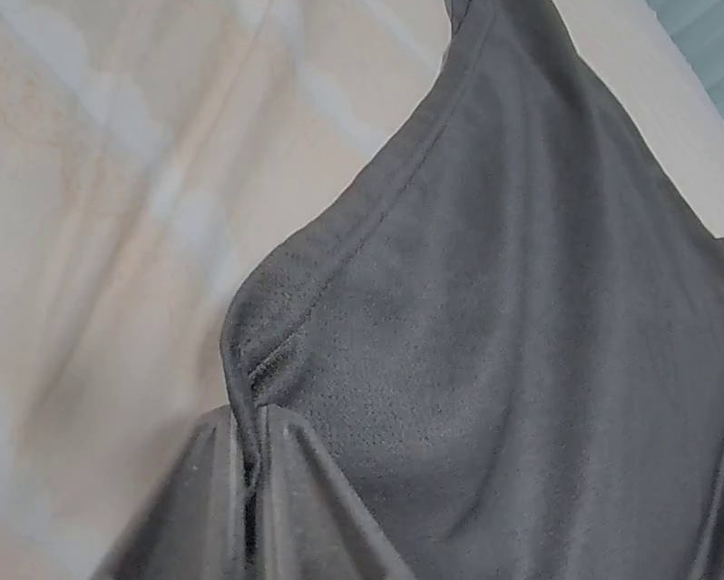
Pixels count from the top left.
**Give me the range from the camera to the spot at (26, 122).
A. 3.5in
B. 2.1in**
A. 3.5in

**the depth at the spot at (402, 229)?
A. 16.4in
B. 9.9in
C. 5.9in**
C. 5.9in

**What's the distance to the spot at (512, 19) from the camera position?
A. 9.6in
B. 5.2in
C. 2.8in**
A. 9.6in

**Depth of the spot at (278, 328) from the viewer?
A. 2.9in
B. 4.5in**
B. 4.5in

